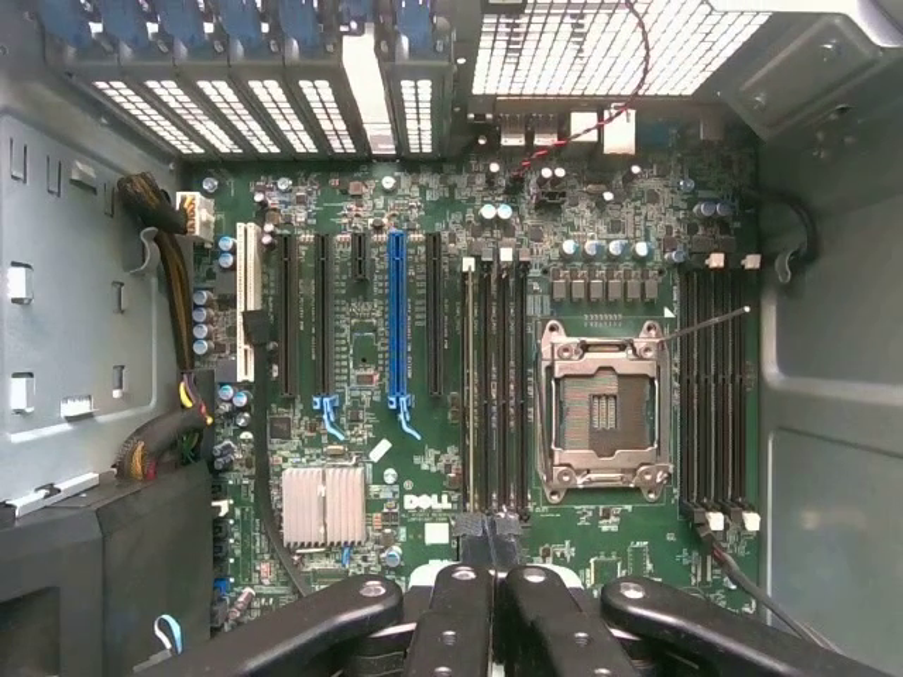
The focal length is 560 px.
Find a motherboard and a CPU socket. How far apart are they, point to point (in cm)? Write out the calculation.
Motherboard: pixel (474, 310), depth: about 31.3 cm
CPU socket: pixel (603, 388), depth: about 31.3 cm
Difference in the image plane: about 8.5 cm
Depth difference = 31.3 - 31.3 = 0.0 cm
Straight-line distance = sqrt(difference in the image plane^2 + depth difference^2) = sqrt(8.5^2 + 0.0^2) = 8.5 cm
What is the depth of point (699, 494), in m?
0.313
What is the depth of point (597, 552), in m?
0.316
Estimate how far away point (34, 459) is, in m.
0.197
